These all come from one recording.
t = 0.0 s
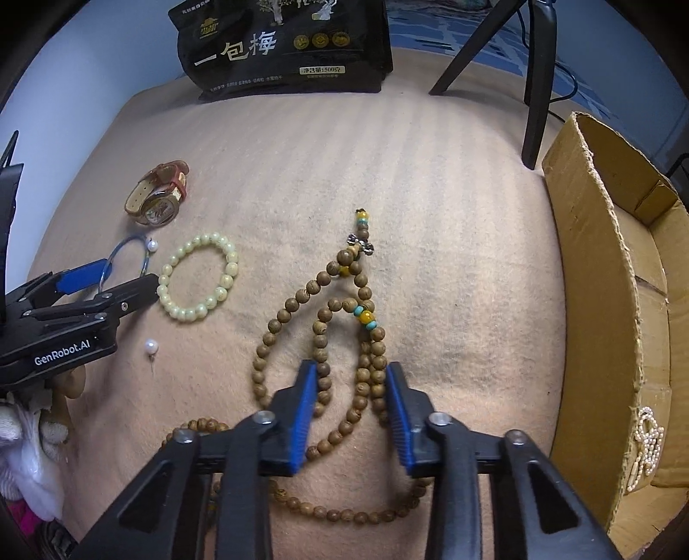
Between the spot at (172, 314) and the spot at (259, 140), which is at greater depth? The spot at (259, 140)
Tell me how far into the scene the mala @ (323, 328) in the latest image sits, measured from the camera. 122 millimetres
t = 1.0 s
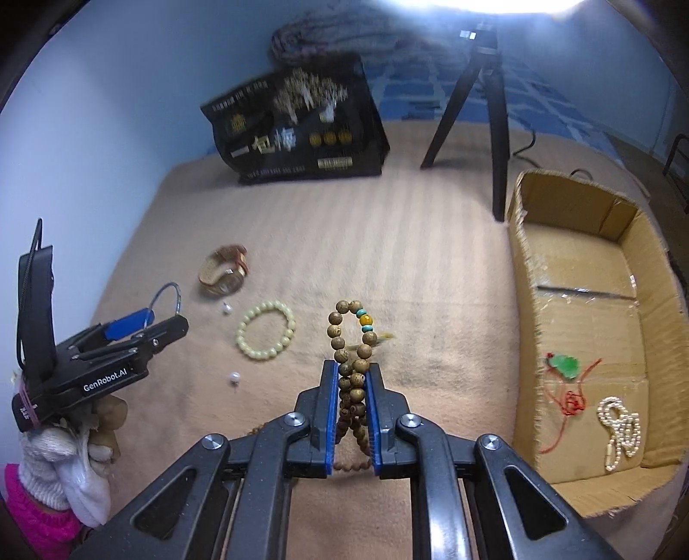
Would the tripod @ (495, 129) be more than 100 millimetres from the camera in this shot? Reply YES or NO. YES
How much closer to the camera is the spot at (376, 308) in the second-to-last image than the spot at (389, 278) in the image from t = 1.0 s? 106 millimetres
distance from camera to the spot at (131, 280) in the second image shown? 352 millimetres
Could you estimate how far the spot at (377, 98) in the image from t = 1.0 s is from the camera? 474 millimetres
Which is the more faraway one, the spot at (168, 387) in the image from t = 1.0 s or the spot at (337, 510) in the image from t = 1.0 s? The spot at (168, 387) in the image from t = 1.0 s
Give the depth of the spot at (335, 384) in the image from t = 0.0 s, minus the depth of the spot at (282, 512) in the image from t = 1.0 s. 74 millimetres
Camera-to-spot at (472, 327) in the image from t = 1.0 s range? 192 millimetres
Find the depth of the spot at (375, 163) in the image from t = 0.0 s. 159 millimetres
